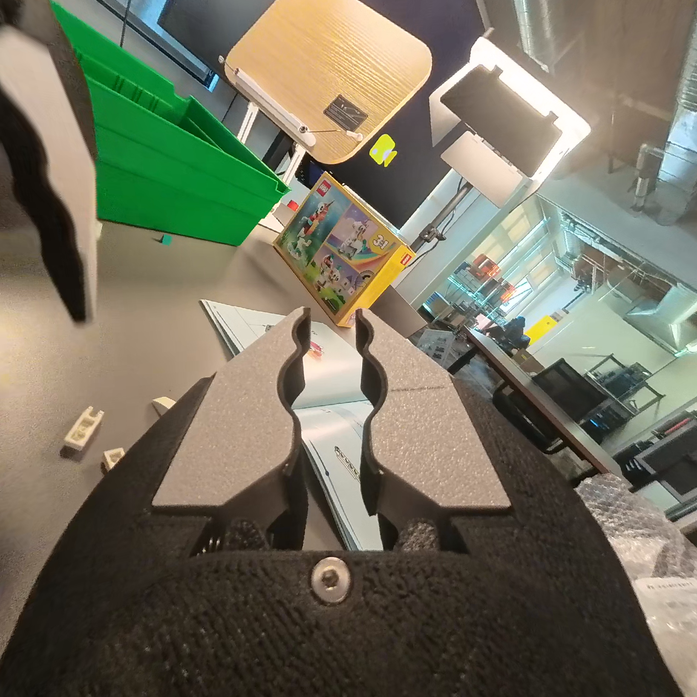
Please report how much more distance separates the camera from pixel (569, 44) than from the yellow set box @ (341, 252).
It's 97.0 inches deeper.
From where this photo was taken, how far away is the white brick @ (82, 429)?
That's 6.0 inches.
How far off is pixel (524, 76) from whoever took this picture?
The depth is 18.9 inches.
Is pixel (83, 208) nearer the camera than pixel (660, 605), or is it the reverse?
Looks like pixel (83, 208).
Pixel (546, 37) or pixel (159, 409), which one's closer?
Pixel (159, 409).
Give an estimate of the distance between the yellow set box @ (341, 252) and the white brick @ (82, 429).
Somewhere around 15.4 inches.
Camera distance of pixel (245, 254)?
Maybe 17.9 inches.
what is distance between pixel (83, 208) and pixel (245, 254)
Best guess: 13.6 inches.
